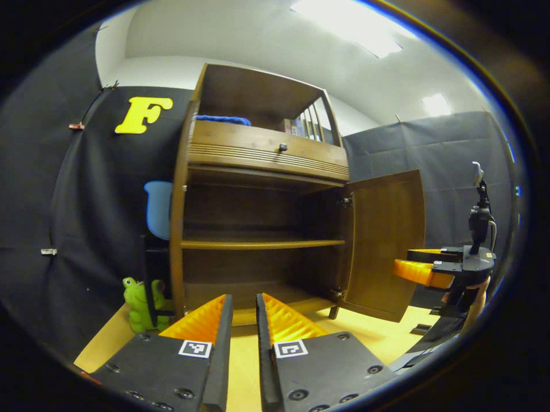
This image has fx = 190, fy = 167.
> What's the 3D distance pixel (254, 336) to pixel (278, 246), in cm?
38.0 centimeters.
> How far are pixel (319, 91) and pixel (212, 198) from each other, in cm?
81.8 centimeters.
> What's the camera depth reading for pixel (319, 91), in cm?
75.1 centimeters.
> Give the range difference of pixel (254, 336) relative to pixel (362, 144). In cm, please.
-89.1 centimeters.
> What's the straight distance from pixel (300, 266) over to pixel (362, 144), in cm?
122.5 centimeters.
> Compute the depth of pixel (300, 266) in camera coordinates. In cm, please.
87.1 centimeters.
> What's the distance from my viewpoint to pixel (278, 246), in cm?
48.4 centimeters.
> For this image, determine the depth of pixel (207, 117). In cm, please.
49.8 centimeters.
